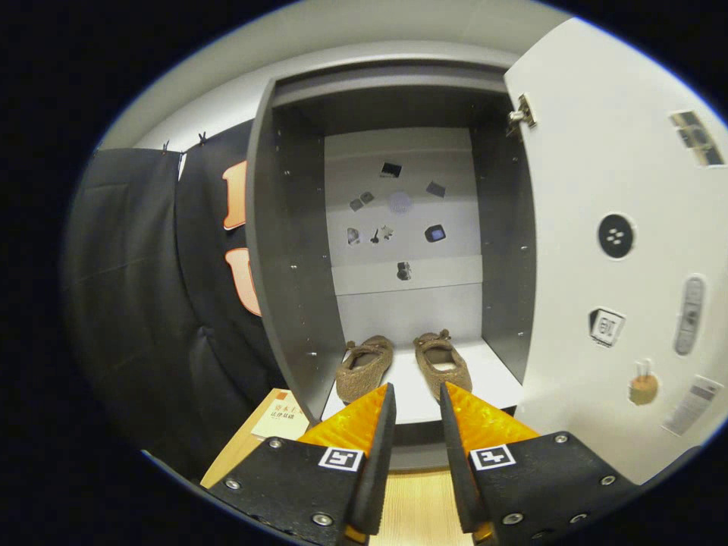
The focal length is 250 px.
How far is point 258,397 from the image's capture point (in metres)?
0.888

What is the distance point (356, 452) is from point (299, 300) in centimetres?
30.8

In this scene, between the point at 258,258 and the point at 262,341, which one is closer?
the point at 258,258

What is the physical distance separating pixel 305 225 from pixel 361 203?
17.4 cm

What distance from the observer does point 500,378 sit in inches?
14.01

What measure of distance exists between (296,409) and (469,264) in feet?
2.057

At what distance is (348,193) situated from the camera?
1.759ft

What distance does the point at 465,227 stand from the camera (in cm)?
51.2

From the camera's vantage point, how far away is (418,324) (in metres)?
0.549

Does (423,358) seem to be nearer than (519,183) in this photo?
No

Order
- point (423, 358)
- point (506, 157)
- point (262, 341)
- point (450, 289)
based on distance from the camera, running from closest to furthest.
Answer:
point (506, 157)
point (423, 358)
point (450, 289)
point (262, 341)

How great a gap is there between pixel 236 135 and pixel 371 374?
40.10 inches

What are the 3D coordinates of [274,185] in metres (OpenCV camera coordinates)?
(-0.120, -0.128, 0.291)

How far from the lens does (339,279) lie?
21.89 inches

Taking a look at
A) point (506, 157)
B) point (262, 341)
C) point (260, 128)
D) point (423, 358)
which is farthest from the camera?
point (262, 341)

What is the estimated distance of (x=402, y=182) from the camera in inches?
20.55

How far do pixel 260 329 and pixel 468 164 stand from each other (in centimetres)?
87.2

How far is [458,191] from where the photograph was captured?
1.661 ft

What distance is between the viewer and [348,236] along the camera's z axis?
21.54 inches

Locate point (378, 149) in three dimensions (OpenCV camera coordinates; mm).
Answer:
(19, -328, 513)

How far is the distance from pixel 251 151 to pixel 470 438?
1.085 feet

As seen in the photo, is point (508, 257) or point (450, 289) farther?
point (450, 289)

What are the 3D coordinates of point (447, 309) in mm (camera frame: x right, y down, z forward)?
(187, 96, 536)
